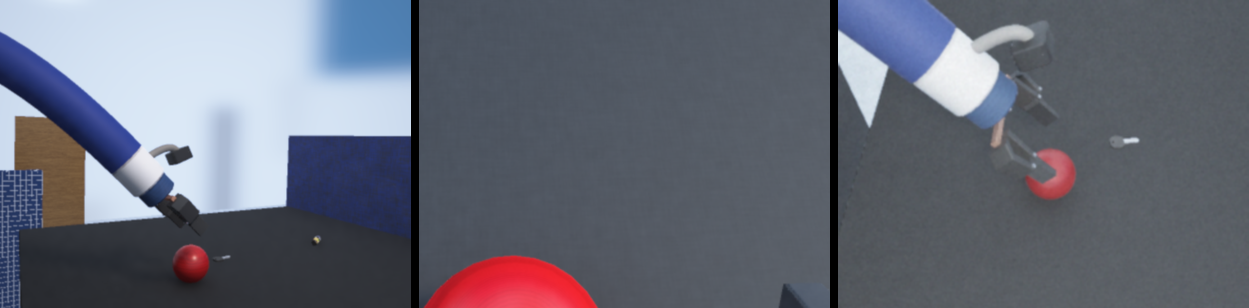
measured distance the point at (571,154) to the point at (788,72) (mm): 135
distance camera to the point at (757,274) (mm): 245
closer to viewer the point at (788,72) vs the point at (571,154): point at (571,154)
camera range gap the point at (800,157) over the point at (505,190) (mm): 52
